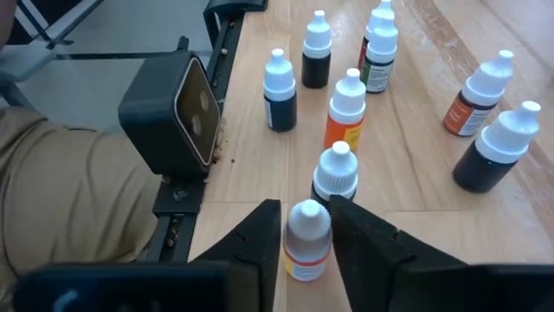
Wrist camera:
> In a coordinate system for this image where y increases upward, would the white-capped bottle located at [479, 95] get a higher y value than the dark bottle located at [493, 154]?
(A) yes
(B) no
A
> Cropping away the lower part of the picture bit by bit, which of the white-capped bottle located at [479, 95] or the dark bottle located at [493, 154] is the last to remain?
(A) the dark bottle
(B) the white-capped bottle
B
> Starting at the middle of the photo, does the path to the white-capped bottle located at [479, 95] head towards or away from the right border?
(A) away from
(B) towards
B
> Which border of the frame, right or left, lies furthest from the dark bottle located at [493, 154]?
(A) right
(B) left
B
